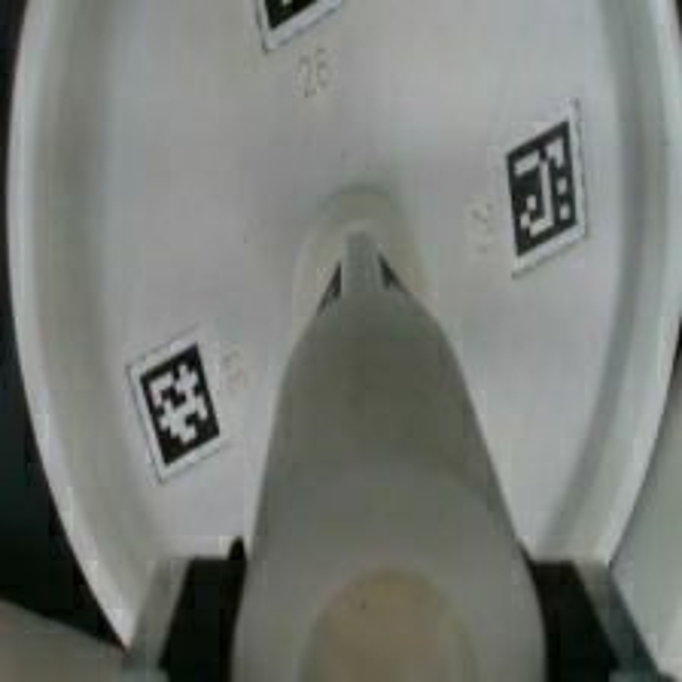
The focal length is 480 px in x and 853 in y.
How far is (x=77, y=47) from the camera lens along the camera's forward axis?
0.428ft

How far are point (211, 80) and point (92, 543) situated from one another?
0.09 m

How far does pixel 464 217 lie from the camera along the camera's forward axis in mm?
152

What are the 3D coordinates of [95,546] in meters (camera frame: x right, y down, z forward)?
(-0.076, 0.036, 0.148)

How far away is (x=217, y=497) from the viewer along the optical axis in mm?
162

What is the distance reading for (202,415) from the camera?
15.6 cm

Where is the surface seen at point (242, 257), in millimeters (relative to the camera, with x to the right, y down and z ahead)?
(-32, -14, 148)

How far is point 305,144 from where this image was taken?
0.472ft

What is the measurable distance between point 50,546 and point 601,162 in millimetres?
194

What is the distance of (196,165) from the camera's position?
0.467 ft

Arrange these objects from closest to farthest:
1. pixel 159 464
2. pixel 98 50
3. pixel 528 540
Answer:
pixel 98 50, pixel 159 464, pixel 528 540

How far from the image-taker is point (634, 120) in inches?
5.85

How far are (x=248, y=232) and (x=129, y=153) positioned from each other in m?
0.04

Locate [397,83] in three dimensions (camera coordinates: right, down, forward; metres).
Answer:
(0.015, -0.042, 0.142)

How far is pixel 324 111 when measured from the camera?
0.14 meters

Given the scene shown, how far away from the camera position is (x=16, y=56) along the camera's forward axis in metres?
0.14

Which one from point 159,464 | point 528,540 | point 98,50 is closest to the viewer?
point 98,50

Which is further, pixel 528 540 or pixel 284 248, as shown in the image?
pixel 528 540

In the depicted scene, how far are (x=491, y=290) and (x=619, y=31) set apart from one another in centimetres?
5.6

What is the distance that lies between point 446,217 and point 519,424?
0.05 metres

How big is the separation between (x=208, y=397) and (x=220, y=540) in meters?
0.03

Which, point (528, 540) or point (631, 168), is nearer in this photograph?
point (631, 168)

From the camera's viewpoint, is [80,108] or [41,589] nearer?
[80,108]
